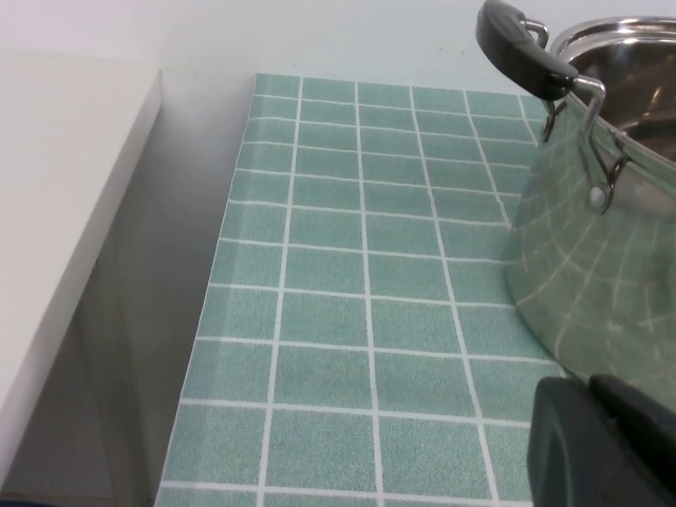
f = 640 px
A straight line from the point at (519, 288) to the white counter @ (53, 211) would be 275 mm long.
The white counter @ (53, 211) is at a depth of 384 mm.
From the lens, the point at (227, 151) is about 599 mm away.
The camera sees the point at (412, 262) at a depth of 378 mm.
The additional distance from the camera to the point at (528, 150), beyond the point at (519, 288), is 152 mm.
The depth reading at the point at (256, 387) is 295 mm.
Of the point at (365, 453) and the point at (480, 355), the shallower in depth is the point at (365, 453).
